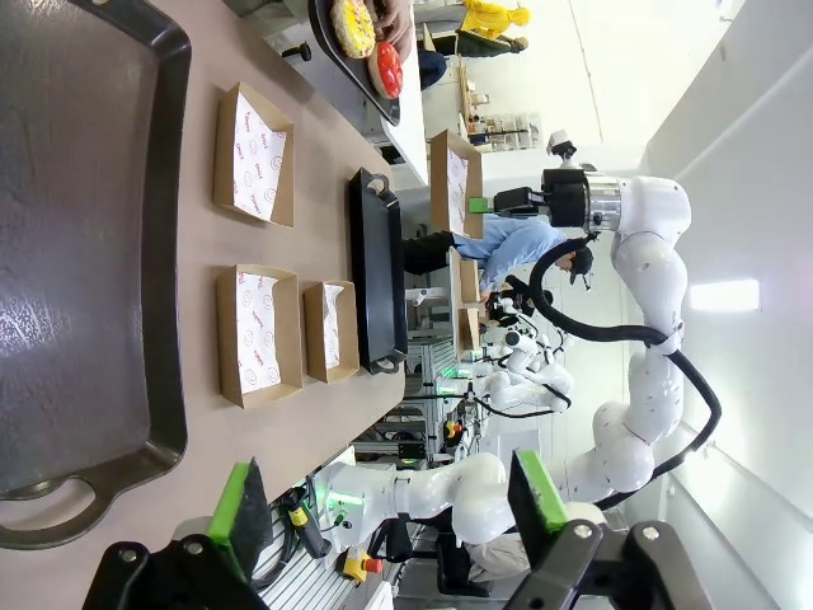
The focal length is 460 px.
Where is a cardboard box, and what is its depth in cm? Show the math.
Pixel: (286, 289)
Endpoints: (256, 265), (262, 405)
Size in pixels = √((262 - 256)² + (405 - 265)²) = 140 px
Physical size ≈ 15.9 cm
Distance from the camera = focal length × physical size / size in pixels = 460 × 15.9 / 140 = 52.2 cm
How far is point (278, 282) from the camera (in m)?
0.56
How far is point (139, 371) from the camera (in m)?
0.34
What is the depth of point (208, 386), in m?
0.43
